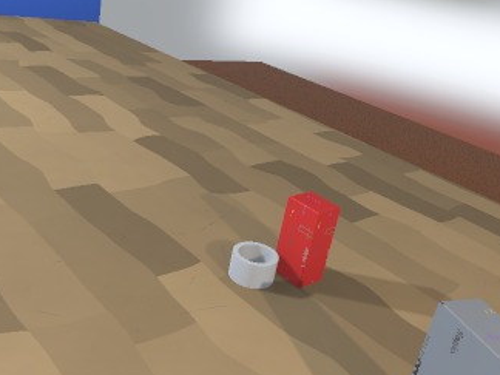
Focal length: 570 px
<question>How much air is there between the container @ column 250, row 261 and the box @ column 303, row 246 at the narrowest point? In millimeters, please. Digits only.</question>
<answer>5</answer>
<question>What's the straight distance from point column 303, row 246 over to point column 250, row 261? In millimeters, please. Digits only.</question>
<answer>47</answer>
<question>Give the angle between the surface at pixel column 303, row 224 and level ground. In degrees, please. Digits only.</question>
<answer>90</answer>
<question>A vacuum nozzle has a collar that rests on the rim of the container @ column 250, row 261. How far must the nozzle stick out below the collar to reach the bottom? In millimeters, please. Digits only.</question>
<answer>17</answer>
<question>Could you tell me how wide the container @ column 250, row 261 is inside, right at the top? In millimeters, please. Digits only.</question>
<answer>31</answer>
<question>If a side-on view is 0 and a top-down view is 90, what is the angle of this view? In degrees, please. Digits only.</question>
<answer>22</answer>
